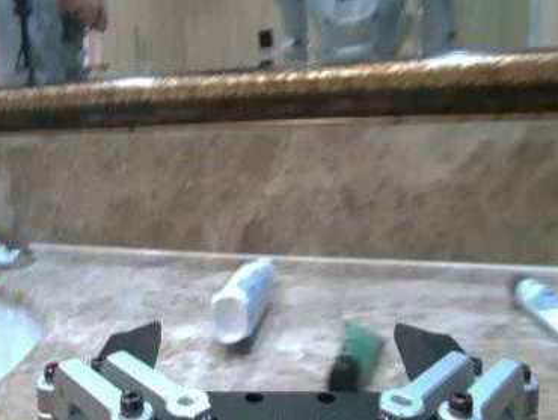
### Find the real distance, not the image one, between pixel [334, 46] and pixel [62, 345].
43.5 inches

### Guess how far pixel [211, 334] is from the lens.
18.0 inches

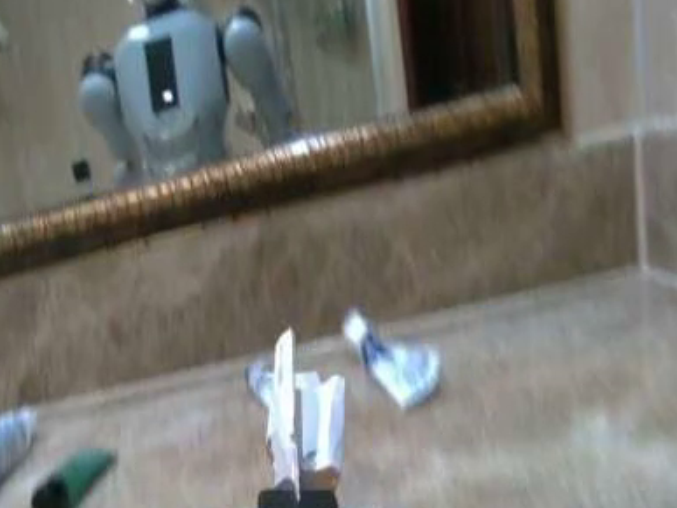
### Find the real distance, not the image one, between pixel [457, 183] and pixel [244, 382].
11.6 inches

### Guess how far pixel [457, 183] is from the lens.
26.6 inches

